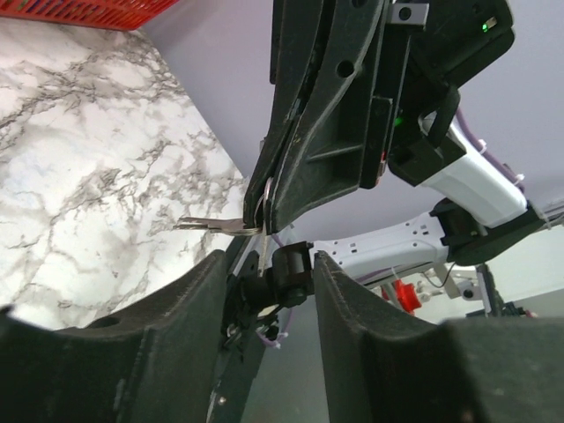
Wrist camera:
Measured from the camera, the spot at (189, 346) is 9.2 cm away.
The spot at (87, 39) lies at roughly 52.7 cm from the camera.
The spot at (98, 306) lies at roughly 37.5 cm from the camera.
The distance from the spot at (87, 39) to the spot at (388, 187) is 62.8 cm.
The estimated depth of the spot at (284, 298) from the camera is 53.1 cm.
From where the picture was taken, the spot at (188, 42) is about 70.4 cm away.
The camera sees the spot at (538, 13) at a depth of 56.7 cm.
Relative to the camera, the spot at (388, 187) sits at a depth of 77.7 cm.
